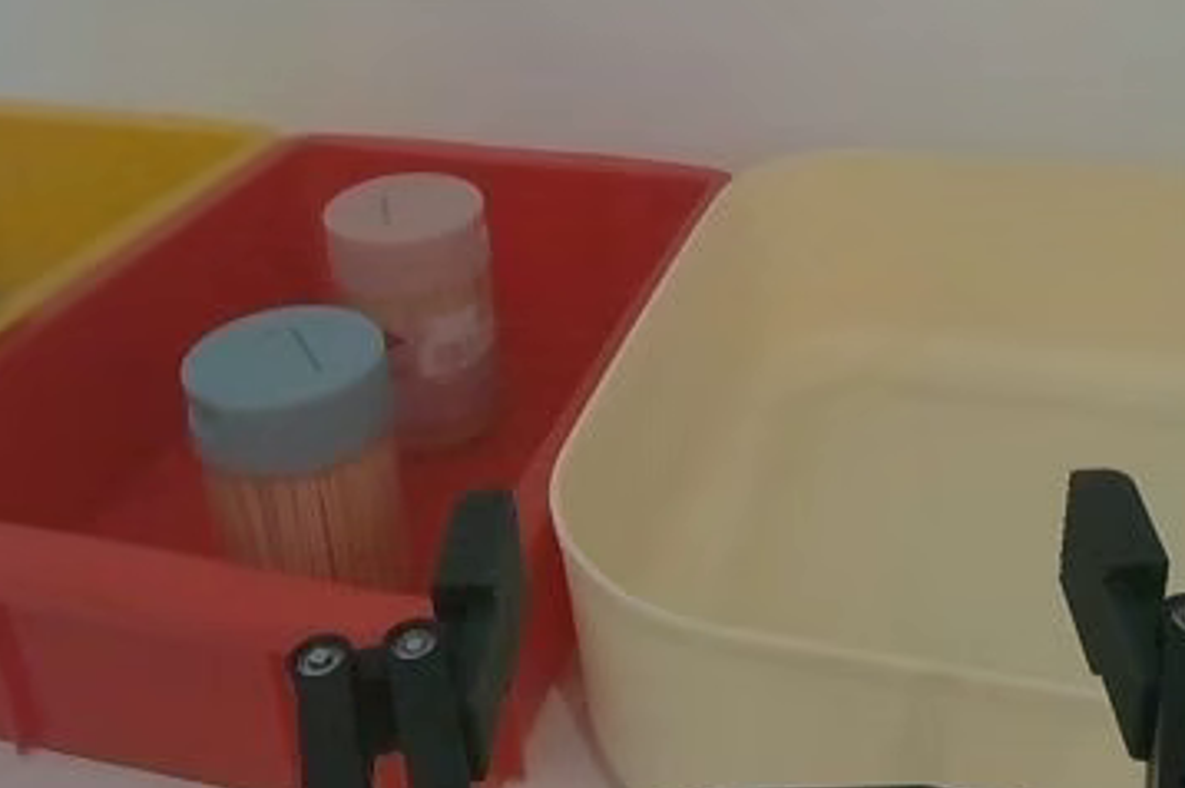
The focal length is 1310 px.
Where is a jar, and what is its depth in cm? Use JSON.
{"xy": [286, 389], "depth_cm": 29.1}
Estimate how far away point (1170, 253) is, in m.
0.411
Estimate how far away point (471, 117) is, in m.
0.535
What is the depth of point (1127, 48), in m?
0.446
